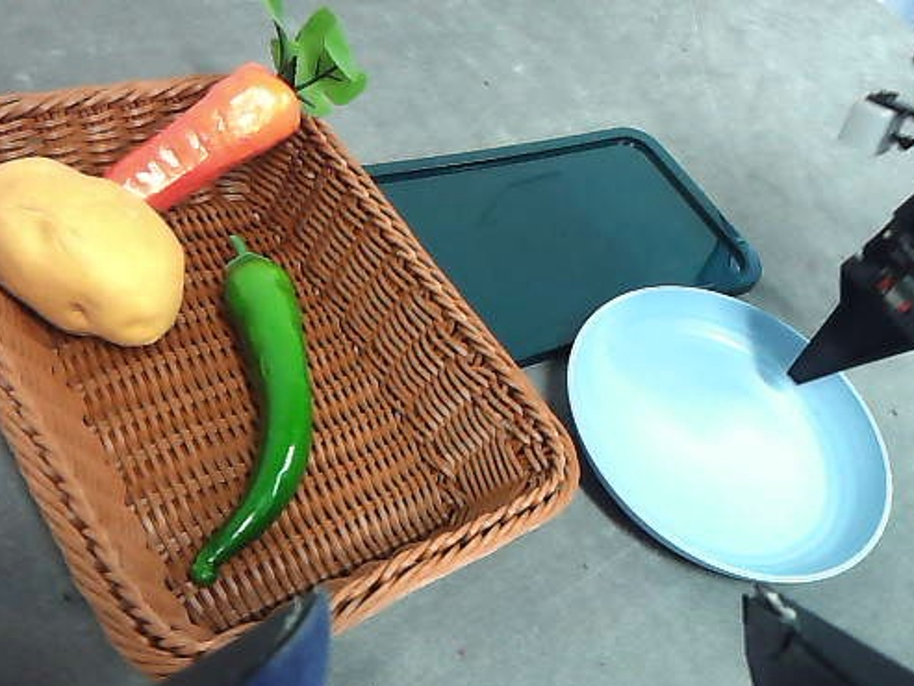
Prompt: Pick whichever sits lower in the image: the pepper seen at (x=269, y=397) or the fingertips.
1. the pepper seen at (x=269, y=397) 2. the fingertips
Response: 2

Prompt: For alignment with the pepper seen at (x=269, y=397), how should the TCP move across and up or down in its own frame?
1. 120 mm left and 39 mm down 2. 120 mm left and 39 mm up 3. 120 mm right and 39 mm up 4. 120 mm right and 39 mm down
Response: 1

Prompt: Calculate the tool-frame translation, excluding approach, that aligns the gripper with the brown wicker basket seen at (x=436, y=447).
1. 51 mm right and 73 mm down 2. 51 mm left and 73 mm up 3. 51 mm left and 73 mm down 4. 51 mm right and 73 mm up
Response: 3

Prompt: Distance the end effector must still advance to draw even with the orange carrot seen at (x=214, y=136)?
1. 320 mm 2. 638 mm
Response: 1

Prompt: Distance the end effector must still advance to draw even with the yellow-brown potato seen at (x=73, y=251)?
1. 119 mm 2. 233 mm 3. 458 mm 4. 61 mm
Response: 2

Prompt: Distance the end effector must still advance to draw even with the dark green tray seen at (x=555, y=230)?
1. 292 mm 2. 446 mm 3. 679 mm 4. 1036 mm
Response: 2

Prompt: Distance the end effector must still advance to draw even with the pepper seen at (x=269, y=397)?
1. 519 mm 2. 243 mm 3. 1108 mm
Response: 2

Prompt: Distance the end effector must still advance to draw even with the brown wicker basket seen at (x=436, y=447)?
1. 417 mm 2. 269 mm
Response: 2

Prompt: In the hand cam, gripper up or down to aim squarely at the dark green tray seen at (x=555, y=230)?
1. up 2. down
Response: 1

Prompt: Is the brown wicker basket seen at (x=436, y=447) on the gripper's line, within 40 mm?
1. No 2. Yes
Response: 1

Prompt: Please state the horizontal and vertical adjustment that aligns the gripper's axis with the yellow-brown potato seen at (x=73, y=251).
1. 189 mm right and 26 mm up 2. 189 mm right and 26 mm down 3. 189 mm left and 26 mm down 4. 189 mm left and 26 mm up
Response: 4

